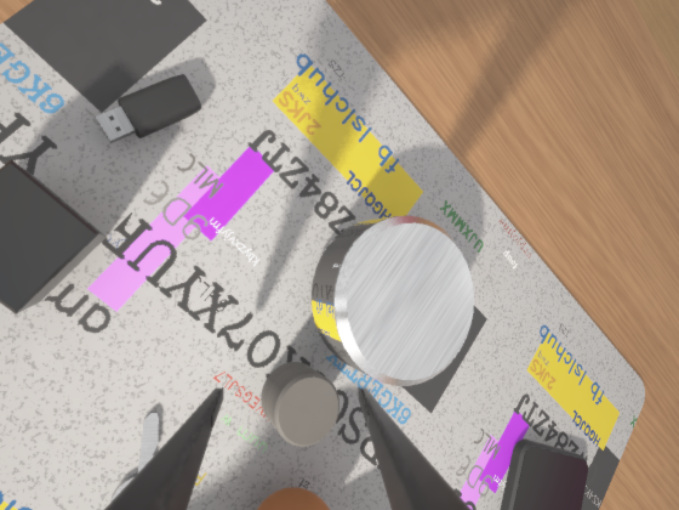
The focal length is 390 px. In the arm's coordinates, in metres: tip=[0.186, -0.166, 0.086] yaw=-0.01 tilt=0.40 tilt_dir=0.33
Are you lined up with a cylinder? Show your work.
Cylinder: pixel (300, 403)
Where the gripper would land: (265, 369)
Offset right in the image ≈ 0.009 m
Offset up in the image ≈ -0.010 m
Image right, in the arm's axes = (cos(yaw), sin(yaw)) = (cos(-0.01), sin(-0.01)) = (1.000, -0.010)
Image up, in the arm's axes = (-sin(yaw), cos(yaw)) = (0.010, 1.000)
Move = offset right × image right + offset up × image up = 0.009 × (1.000, -0.010) + (-0.010) × (0.010, 1.000) = (0.009, -0.010) m
New position = tip + move = (0.186, -0.166) + (0.009, -0.010) = (0.195, -0.176) m
Distance to move = √(0.009² + (-0.010)²) = 0.013 m
Lined up (within 0.02 m)? 0.013 < 0.02, so yes
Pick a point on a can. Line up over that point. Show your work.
Can: pixel (393, 299)
Where the gripper would land: (265, 369)
Offset right in the image ≈ 0.054 m
Offset up in the image ≈ 0.037 m
Image right, in the arm's axes = (cos(yaw), sin(yaw)) = (cos(-0.01), sin(-0.01)) = (1.000, -0.010)
Image up, in the arm's axes = (-sin(yaw), cos(yaw)) = (0.010, 1.000)
Move = offset right × image right + offset up × image up = 0.054 × (1.000, -0.010) + 0.037 × (0.010, 1.000) = (0.054, 0.036) m
New position = tip + move = (0.186, -0.166) + (0.054, 0.036) = (0.240, -0.130) m
Distance to move = √(0.054² + 0.036²) = 0.065 m
Already lined up (within 0.02 m)? 0.065 ≥ 0.02, so no
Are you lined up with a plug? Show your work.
Plug: pixel (150, 109)
Where the gripper would land: (265, 369)
Offset right in the image ≈ -0.057 m
Offset up in the image ≈ 0.123 m
Image right, in the arm's axes = (cos(yaw), sin(yaw)) = (cos(-0.01), sin(-0.01)) = (1.000, -0.010)
Image up, in the arm's axes = (-sin(yaw), cos(yaw)) = (0.010, 1.000)
Move = offset right × image right + offset up × image up = -0.057 × (1.000, -0.010) + 0.123 × (0.010, 1.000) = (-0.056, 0.124) m
New position = tip + move = (0.186, -0.166) + (-0.056, 0.124) = (0.130, -0.042) m
Distance to move = √((-0.056)² + 0.124²) = 0.136 m
Lined up (within 0.02 m)? 0.136 ≥ 0.02, so no
